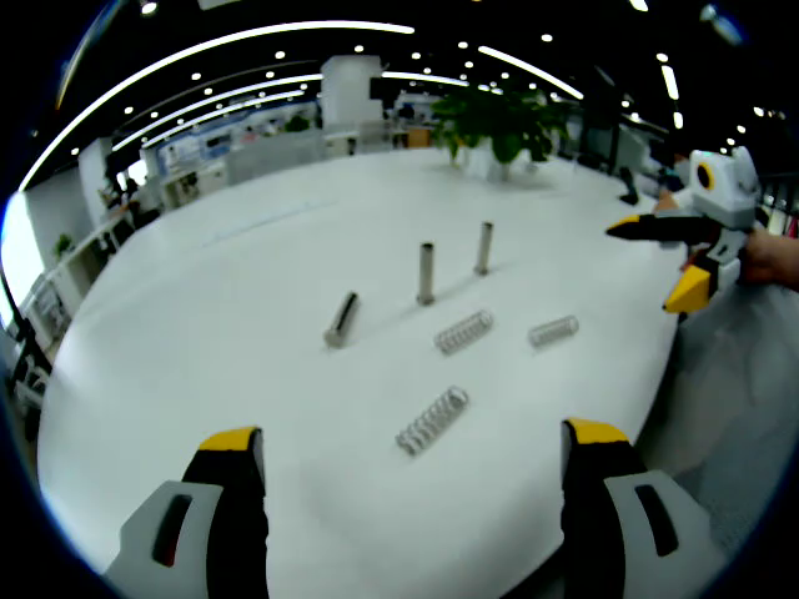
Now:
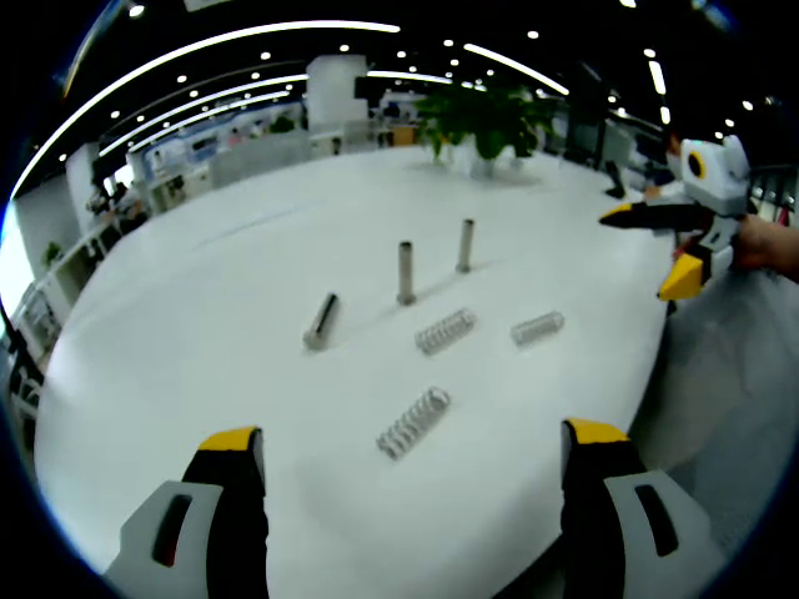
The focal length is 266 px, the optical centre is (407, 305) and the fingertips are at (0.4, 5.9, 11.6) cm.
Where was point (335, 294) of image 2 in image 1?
[356, 292]
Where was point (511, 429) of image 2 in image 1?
[525, 430]
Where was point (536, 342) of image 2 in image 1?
[551, 345]
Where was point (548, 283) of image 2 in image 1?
[563, 288]
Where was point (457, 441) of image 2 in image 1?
[474, 439]
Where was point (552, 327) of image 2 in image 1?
[567, 331]
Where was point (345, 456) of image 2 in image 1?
[361, 453]
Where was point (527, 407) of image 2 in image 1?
[541, 408]
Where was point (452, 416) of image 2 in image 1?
[470, 414]
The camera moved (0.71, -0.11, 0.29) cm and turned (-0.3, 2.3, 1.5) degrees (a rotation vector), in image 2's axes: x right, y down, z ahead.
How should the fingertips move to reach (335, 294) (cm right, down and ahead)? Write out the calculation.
In image 1: (356, 292)
Lens distortion: small
Without the rotation = (356, 292) rotated by (0.3, -2.3, -1.5) degrees = (344, 292)
Parallax in x = 344 - 335 = 9 px, too small to triangulate
Estimated depth ≈ 23.8 cm
Right of the camera ≈ -6.6 cm
Down from the camera ≈ -1.1 cm
From the fingertips = (right, down, depth) - fingertips = (-6.6, -1.1, 23.8) - (0.4, 5.9, 11.6) = (-7.0, -7.0, 12.2) cm
Between the fingers? no
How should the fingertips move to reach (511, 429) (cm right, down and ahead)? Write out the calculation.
In image 1: (525, 430)
Lens distortion: too large to triangulate
Estimated depth ≈ 14.6 cm
Right of the camera ≈ 6.5 cm
Down from the camera ≈ 7.8 cm
From the fingertips = (right, down, depth) - fingertips = (6.5, 7.8, 14.6) - (0.4, 5.9, 11.6) = (6.1, 1.9, 3.0) cm
Between the fingers? no
